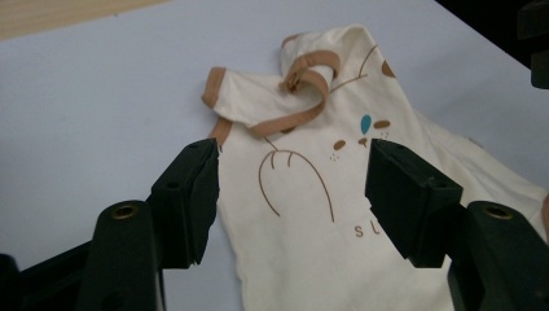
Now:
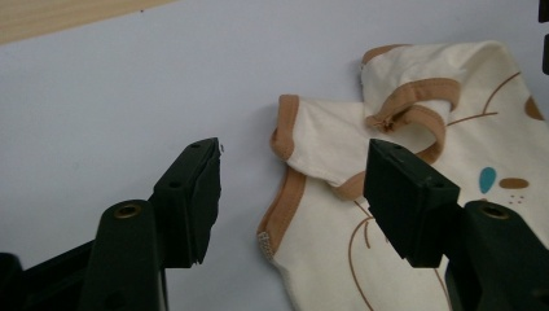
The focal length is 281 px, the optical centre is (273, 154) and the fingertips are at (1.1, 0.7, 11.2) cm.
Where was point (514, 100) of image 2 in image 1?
[375, 64]
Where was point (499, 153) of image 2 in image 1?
[371, 104]
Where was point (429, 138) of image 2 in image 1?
[319, 94]
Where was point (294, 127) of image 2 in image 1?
[220, 88]
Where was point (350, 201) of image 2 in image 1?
[262, 139]
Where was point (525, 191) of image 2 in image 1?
[388, 128]
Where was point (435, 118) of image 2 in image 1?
[319, 78]
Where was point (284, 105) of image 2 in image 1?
[213, 73]
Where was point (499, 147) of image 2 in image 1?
[370, 99]
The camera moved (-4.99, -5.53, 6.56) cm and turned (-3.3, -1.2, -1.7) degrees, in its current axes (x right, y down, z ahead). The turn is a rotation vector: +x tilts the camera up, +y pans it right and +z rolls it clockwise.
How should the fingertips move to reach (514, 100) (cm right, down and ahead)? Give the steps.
Match in image 1: (375, 64)
Lens distortion: small
Without the rotation = (375, 64) rotated by (3.3, 1.2, 1.7) degrees = (387, 48)
Parallax in x = 387 - 514 = -127 px
Pixels from centre = 387 - 273 = 114 px
Depth = (focal length · move right - pixels from centre · move ahead) / parallax = (281 · (-4.99) - 114 · 6.56) / (-127) = (-1402.19 - 747.84) / (-127) = -2150.03 / (-127) = 16.9 cm
Right of the camera ≈ 14.7 cm
Down from the camera ≈ -3.3 cm
Offset = (right, down, depth) - fingertips = (14.7, -3.3, 16.9) - (1.1, 0.7, 11.2) = (13.6, -4.0, 5.7) cm
If I closed now, would that point be between the fingertips? no
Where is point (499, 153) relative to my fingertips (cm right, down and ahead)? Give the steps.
Match in image 1: (371, 104)
Lens distortion: small
Without the rotation = (371, 104) rotated by (3.3, 1.2, 1.7) degrees = (381, 90)
Parallax in x = 381 - 499 = -118 px
Pixels from centre = 381 - 273 = 108 px
Depth = (focal length · move right - pixels from centre · move ahead) / parallax = (281 · (-4.99) - 108 · 6.56) / (-118) = (-1402.19 - 708.48) / (-118) = -2110.67 / (-118) = 17.9 cm
Right of the camera ≈ 14.6 cm
Down from the camera ≈ -0.1 cm
Offset = (right, down, depth) - fingertips = (14.6, -0.1, 17.9) - (1.1, 0.7, 11.2) = (13.5, -0.8, 6.7) cm
If I closed now, would that point be between the fingertips? no
